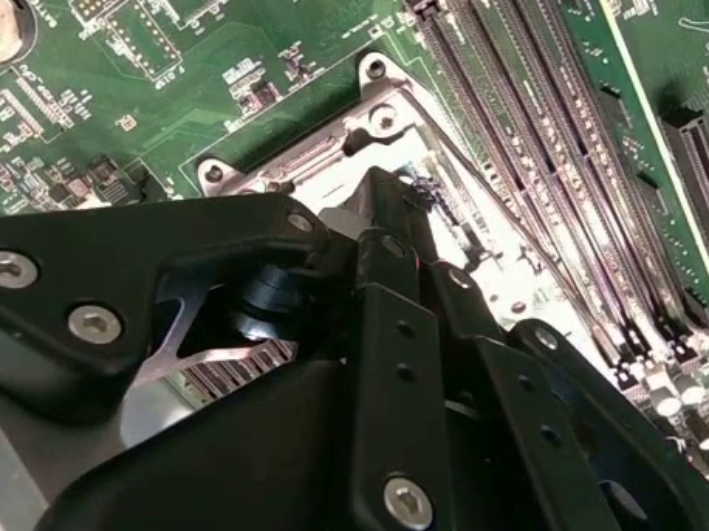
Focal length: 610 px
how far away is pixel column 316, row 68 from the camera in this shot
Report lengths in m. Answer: Roughly 0.167 m from the viewpoint.
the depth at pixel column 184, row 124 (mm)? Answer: 172 mm from the camera.
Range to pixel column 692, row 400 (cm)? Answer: About 22.5 cm.
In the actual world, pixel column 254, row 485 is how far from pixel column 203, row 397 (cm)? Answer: Around 16.1 cm.
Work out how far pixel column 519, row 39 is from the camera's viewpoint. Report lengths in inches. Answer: The camera is 6.4 in from pixel column 519, row 39.
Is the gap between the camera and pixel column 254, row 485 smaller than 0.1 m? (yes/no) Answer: yes
